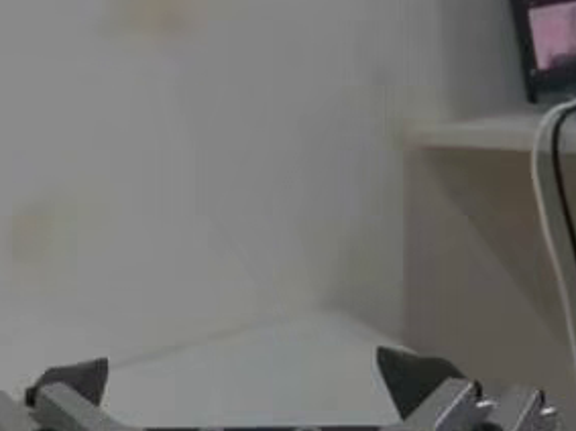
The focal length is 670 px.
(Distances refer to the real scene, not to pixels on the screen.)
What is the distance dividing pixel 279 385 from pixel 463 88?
40.4 centimetres

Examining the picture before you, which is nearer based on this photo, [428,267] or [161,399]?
[161,399]

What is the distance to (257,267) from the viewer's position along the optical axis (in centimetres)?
68.1

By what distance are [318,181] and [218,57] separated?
0.163m

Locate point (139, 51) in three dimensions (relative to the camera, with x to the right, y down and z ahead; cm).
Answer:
(-13.9, -15.2, 61.0)

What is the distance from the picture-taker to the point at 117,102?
23.89 inches

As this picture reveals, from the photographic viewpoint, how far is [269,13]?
659 millimetres

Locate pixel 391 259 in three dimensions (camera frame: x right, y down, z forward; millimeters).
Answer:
(110, 47, 745)

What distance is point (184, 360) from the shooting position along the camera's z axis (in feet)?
2.002

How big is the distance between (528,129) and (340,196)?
21.3 centimetres

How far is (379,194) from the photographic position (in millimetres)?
731

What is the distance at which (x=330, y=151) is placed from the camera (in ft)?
2.304

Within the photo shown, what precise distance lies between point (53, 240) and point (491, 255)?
489 millimetres

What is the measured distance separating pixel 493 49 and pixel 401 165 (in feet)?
0.562

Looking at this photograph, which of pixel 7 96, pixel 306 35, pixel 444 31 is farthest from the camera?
pixel 444 31

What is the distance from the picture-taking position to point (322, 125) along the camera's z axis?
2.283 ft

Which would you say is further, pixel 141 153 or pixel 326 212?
pixel 326 212

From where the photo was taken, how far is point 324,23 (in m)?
0.685

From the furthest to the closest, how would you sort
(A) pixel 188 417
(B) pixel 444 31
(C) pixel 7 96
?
(B) pixel 444 31
(C) pixel 7 96
(A) pixel 188 417

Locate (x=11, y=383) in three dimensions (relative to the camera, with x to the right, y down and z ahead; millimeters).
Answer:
(-254, 154, 591)

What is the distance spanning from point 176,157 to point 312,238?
0.168 m

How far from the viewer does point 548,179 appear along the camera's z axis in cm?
56.5

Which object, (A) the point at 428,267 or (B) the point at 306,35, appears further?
(A) the point at 428,267
